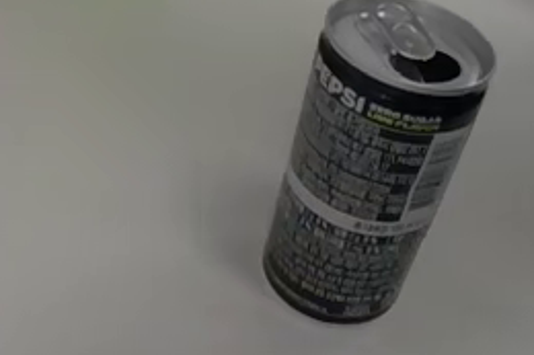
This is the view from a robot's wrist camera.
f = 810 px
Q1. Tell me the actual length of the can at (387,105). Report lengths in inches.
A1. 4.4

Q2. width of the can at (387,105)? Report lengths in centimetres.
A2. 5.0

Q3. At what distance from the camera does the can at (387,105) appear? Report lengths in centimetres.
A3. 22.4

